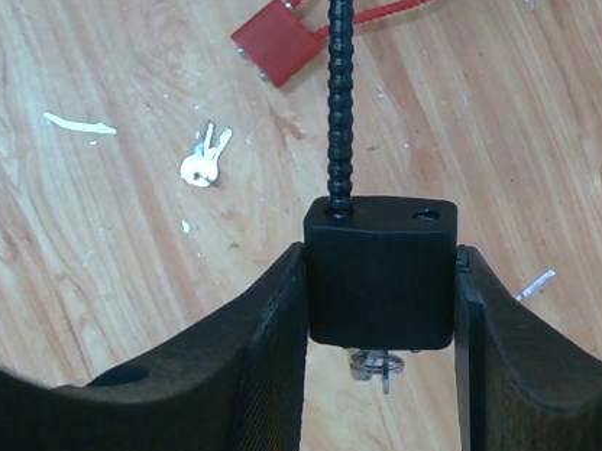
**Does the spot at (x=333, y=292) lie farther from the camera than the spot at (x=508, y=68)?**
No.

**Does the spot at (x=375, y=310) lie farther from the camera than the spot at (x=146, y=113)?**
No.

**Does the spot at (x=478, y=369) lie farther from the camera than the spot at (x=204, y=192)?**
No.

